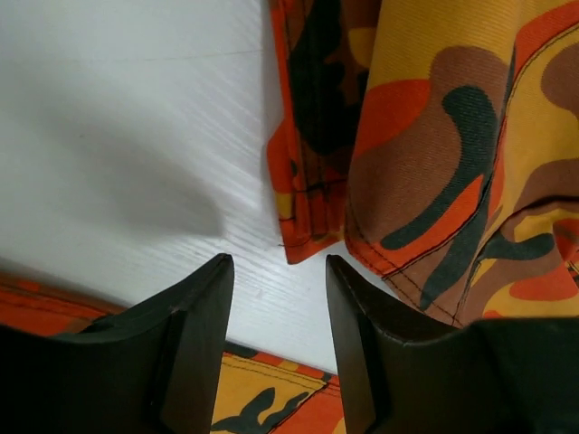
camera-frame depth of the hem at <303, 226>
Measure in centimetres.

15.3 cm

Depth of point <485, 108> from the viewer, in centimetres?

10.1 cm

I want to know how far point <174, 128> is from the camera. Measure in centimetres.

12.9 cm

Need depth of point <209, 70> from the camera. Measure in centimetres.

12.3 cm

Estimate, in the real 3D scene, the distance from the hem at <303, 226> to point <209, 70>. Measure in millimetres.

71 mm

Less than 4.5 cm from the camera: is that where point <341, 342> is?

No

